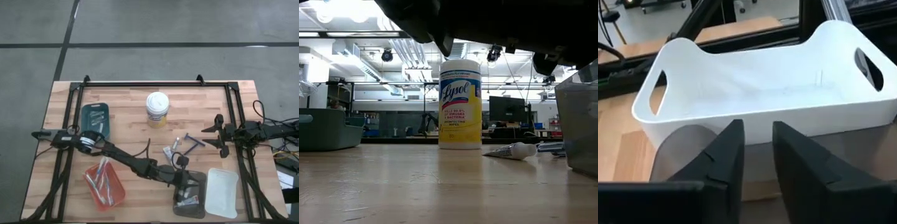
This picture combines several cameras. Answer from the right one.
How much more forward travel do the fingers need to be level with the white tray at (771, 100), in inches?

About 6.7 inches, forward only.

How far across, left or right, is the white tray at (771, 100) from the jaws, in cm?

From here, 3.2 centimeters right.

